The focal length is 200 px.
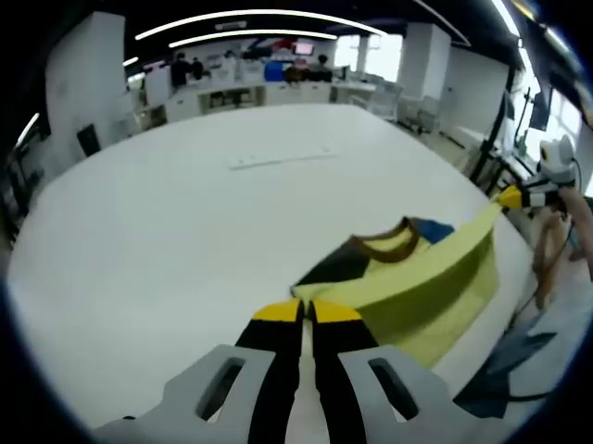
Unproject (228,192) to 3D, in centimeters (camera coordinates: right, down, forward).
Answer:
(-14.8, -4.6, 36.3)

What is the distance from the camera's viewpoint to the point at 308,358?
0.561ft

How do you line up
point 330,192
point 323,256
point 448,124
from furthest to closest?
point 448,124 > point 330,192 > point 323,256

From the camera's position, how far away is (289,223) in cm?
31.6

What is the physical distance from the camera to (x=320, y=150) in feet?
1.702

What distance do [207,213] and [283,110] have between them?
704 mm

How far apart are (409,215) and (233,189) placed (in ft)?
1.161

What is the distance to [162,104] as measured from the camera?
1462 millimetres

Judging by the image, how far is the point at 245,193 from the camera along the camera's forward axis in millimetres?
363

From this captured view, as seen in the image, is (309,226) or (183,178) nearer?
(309,226)

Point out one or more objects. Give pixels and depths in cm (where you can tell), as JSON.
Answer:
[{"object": "garment", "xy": [422, 282]}, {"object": "thin strip", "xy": [283, 159], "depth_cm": 46.7}]

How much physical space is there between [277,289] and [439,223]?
33.3 cm

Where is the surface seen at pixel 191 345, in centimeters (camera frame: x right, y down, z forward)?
(-13.2, 15.1, 16.4)

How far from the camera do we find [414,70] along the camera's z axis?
105.93 inches

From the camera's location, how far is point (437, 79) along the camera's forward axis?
257.9 cm

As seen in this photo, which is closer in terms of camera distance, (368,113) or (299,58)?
(368,113)

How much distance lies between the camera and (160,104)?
1.480 m

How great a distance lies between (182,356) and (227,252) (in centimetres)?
16.3
